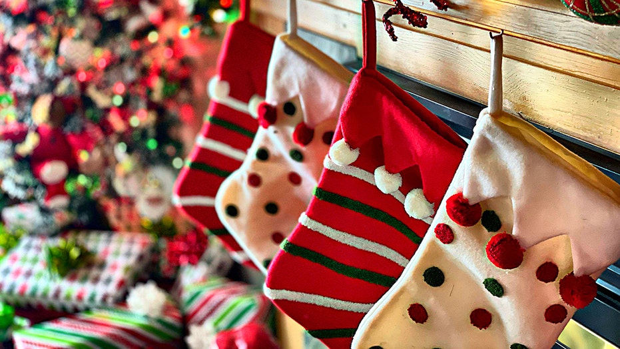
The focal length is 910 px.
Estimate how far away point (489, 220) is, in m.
0.88
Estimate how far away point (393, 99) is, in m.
0.92
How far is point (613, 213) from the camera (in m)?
0.83
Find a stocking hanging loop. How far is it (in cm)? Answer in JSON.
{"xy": [496, 73], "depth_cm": 86.9}
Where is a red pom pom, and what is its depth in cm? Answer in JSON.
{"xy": [505, 251], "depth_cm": 86.6}
